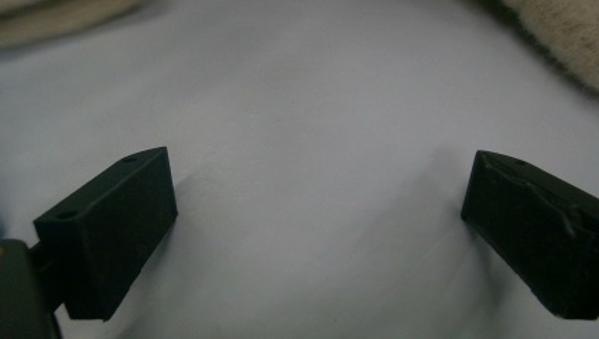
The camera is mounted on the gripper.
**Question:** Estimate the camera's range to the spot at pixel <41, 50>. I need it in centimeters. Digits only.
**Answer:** 12.4

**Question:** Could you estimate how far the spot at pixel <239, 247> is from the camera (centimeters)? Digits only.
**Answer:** 9.5

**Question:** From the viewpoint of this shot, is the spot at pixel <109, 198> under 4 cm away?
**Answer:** no

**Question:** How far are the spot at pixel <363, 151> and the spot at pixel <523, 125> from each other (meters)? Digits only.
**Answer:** 0.064

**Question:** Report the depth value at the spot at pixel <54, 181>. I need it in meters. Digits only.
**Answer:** 0.102

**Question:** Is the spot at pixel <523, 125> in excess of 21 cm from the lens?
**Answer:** no

